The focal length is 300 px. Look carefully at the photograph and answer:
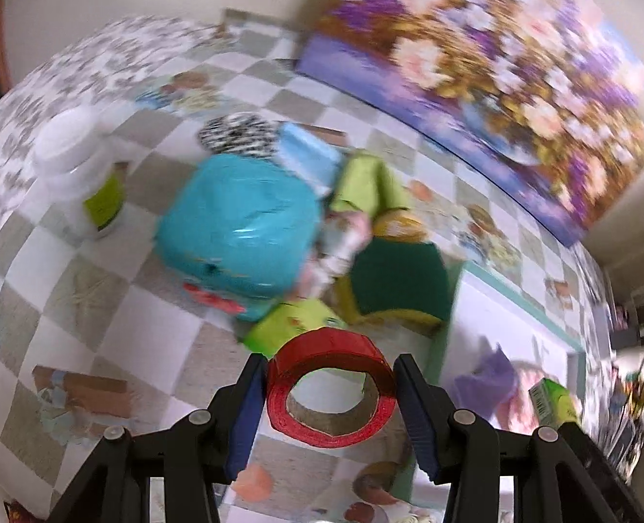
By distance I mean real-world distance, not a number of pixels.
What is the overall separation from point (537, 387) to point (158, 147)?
0.41 metres

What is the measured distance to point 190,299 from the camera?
0.689ft

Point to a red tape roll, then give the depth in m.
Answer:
(332, 388), 0.215 m

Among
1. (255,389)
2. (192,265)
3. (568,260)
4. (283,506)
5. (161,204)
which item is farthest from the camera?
(568,260)

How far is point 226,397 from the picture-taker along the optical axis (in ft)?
0.27

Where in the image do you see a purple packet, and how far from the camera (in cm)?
(485, 378), 22.2 cm

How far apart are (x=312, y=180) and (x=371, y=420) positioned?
21.7cm

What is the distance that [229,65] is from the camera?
35.1 cm

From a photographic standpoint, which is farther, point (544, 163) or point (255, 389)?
point (544, 163)

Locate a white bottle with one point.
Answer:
[77, 164]

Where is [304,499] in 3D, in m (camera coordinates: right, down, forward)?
(-0.014, 0.175, 0.169)

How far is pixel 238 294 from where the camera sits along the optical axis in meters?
0.15

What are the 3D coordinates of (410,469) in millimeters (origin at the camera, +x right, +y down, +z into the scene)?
(67, 155, 176)

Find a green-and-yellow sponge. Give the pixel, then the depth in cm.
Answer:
[397,276], 24.3 cm

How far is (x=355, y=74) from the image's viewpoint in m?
0.37

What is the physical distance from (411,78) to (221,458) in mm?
453

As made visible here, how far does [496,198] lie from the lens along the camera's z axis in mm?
403

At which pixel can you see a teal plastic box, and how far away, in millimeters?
[237, 237], 148 millimeters

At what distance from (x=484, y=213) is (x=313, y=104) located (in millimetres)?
277

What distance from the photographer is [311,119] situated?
339 millimetres

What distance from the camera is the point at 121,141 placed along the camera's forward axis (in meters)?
0.25

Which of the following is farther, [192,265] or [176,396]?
[176,396]
